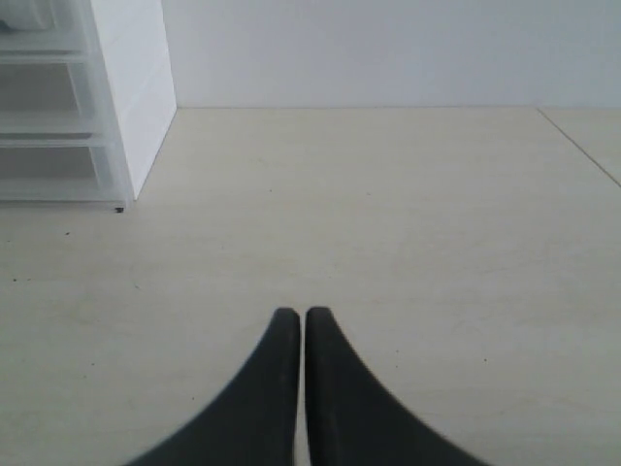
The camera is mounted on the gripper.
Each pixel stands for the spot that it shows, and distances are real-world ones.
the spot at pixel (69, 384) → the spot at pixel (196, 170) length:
27.3 cm
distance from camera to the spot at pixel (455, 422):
28.9 cm
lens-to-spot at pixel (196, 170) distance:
53.0 cm
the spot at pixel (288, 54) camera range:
62.4 cm
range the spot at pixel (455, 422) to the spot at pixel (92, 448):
21.2 cm
